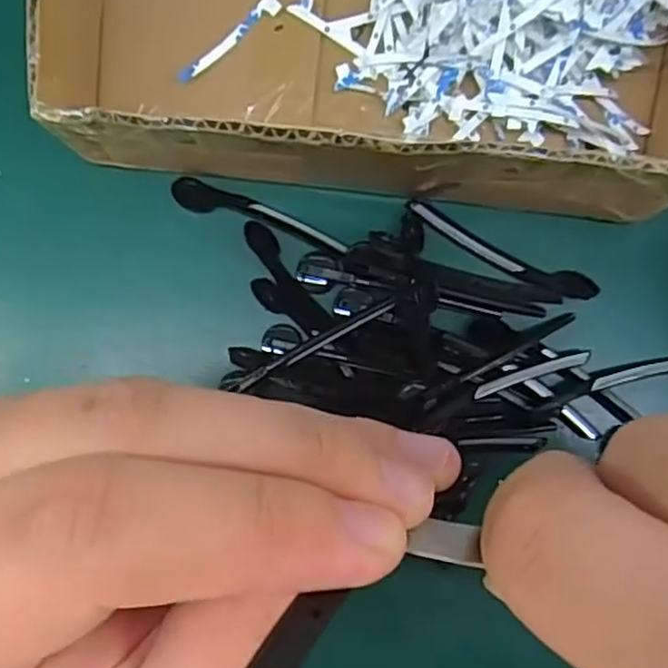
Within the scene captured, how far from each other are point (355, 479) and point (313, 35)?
201 mm

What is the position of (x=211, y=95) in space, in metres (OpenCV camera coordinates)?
(-0.043, -0.079, 0.250)

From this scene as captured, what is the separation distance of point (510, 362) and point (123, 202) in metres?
0.153

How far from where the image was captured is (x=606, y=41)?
240 millimetres

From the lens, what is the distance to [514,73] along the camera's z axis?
24.4 centimetres

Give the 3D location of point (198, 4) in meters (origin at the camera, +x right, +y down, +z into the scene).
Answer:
(-0.047, -0.109, 0.252)

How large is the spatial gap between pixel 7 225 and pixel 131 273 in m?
0.049

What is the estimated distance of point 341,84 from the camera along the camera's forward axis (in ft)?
0.831

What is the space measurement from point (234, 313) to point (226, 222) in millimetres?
33

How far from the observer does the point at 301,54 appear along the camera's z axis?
0.835ft

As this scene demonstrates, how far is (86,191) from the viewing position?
256 millimetres

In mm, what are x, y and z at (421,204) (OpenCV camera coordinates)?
(31, -44, 257)

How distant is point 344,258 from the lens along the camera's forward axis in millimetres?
252

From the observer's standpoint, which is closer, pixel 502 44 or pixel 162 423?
pixel 162 423

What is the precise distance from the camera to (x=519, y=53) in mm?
244

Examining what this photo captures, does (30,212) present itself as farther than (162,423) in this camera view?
Yes

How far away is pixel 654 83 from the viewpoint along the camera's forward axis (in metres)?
0.257

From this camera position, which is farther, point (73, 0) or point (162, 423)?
point (73, 0)

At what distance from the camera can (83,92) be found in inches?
9.84

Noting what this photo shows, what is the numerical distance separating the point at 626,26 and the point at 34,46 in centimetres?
18.5

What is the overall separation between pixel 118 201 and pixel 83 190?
0.044 feet
